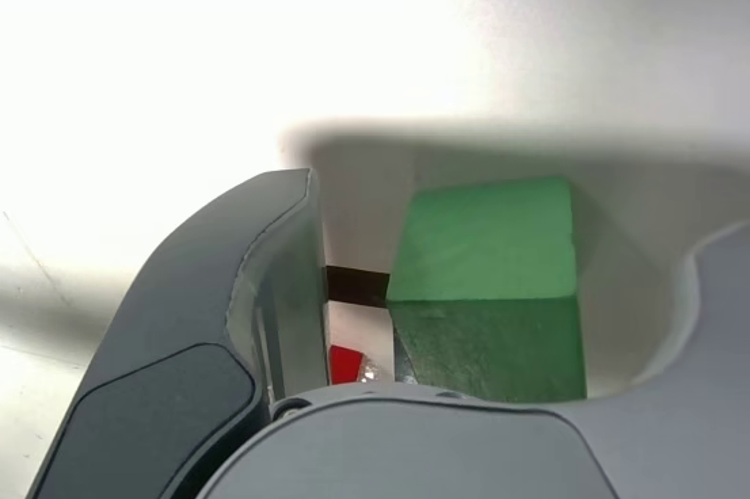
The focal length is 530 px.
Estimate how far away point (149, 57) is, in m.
0.143
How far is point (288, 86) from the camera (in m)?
0.136
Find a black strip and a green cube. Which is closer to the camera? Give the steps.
Black strip: pixel (353, 286), depth ≈ 18.2 cm
Green cube: pixel (483, 286), depth ≈ 11.2 cm
Comparison: 11.2 < 18.2
Closer: green cube
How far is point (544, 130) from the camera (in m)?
0.124
